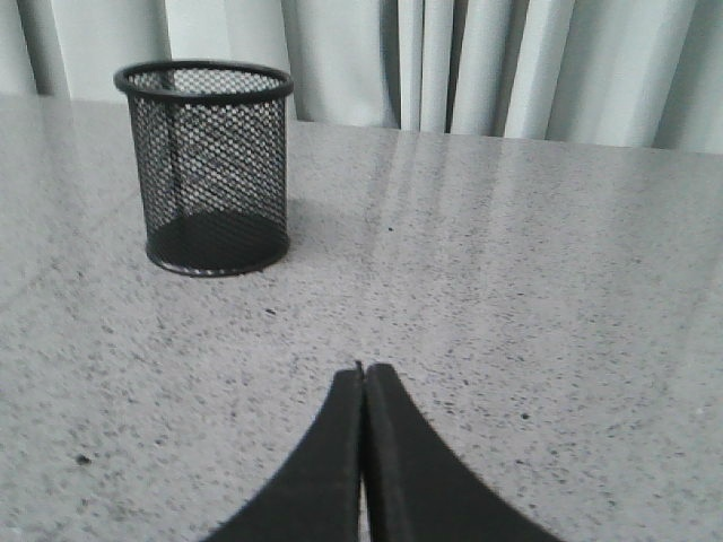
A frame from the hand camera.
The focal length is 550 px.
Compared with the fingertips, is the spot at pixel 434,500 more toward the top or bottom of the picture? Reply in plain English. The spot at pixel 434,500 is closer to the bottom edge than the fingertips.
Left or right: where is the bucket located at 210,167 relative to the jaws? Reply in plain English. Relative to the gripper, the bucket located at 210,167 is on the left.
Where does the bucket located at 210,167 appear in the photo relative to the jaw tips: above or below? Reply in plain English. The bucket located at 210,167 appears above the jaw tips in the photo.
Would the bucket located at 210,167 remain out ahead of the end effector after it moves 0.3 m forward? Nope.
